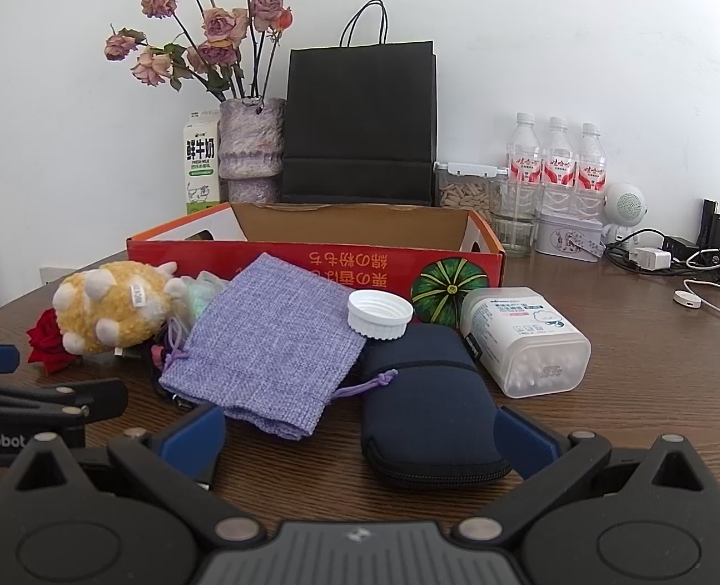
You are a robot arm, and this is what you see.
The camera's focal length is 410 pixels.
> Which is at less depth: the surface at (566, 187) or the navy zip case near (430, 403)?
the navy zip case near (430, 403)
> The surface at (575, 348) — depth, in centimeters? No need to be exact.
23 centimeters
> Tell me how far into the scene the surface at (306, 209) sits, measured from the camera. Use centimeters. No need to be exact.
53 centimeters
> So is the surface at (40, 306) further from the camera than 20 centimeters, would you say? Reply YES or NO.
YES
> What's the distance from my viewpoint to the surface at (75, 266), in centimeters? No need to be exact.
103 centimeters
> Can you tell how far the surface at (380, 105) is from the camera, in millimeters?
613 millimeters
